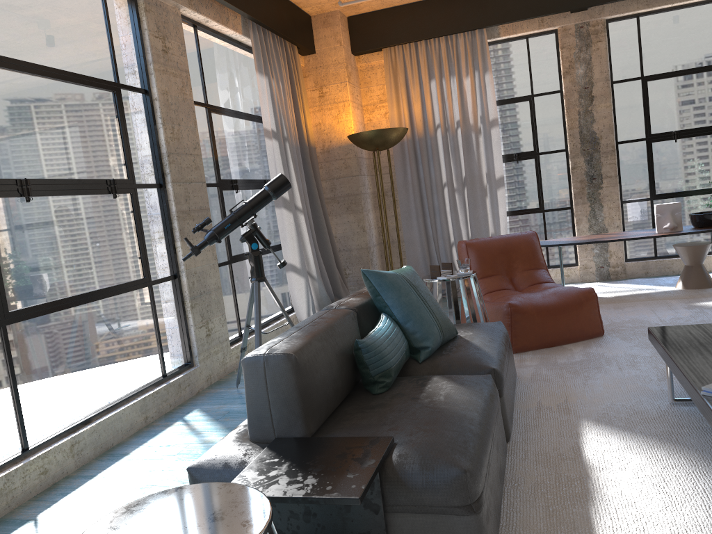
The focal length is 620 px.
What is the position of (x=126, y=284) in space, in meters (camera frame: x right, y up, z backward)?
(-1.38, -0.10, -3.72)

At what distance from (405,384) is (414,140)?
4748 millimetres

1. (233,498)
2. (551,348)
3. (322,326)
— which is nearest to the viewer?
(233,498)

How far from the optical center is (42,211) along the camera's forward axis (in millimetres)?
3149

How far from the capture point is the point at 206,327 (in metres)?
4.43

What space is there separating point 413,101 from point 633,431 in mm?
4832

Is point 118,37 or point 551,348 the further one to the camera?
point 551,348

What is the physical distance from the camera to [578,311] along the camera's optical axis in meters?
4.27

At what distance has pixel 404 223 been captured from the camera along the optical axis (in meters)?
6.98

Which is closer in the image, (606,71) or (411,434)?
(411,434)

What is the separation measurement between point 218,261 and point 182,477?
2.23 m

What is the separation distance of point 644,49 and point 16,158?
592cm

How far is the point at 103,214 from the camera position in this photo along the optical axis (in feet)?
11.8

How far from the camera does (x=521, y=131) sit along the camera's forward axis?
674cm

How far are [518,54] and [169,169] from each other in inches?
167

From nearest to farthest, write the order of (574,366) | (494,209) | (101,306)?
(101,306) → (574,366) → (494,209)

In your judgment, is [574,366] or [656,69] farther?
[656,69]

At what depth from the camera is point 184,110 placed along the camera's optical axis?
14.5 feet

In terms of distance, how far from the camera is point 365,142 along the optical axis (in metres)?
6.00

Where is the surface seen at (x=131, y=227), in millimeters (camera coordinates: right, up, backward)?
(-1395, 248, -3824)

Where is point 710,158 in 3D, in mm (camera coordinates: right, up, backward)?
(3605, 1100, -6275)

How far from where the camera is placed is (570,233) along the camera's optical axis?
6.74m

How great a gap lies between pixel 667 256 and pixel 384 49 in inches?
148
